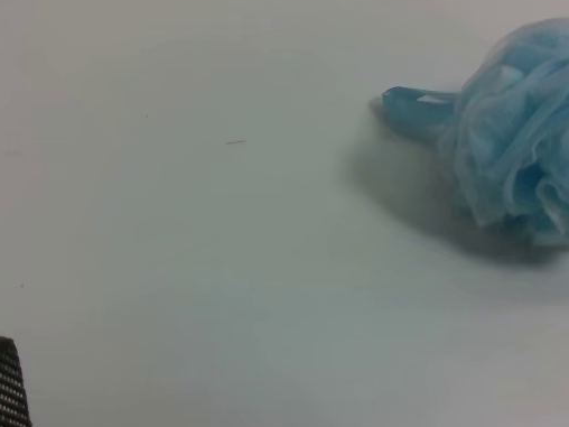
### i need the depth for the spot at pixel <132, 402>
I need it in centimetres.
Roughly 35.8 centimetres.

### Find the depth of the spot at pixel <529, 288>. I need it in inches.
Roughly 16.0 inches.

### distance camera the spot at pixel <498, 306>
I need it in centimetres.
Roughly 39.9 centimetres.

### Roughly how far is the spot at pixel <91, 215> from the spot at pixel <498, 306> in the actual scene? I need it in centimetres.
Roughly 24.9 centimetres.

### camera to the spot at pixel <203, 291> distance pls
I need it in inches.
Roughly 15.5 inches.

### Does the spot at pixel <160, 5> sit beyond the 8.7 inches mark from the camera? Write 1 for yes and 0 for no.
1

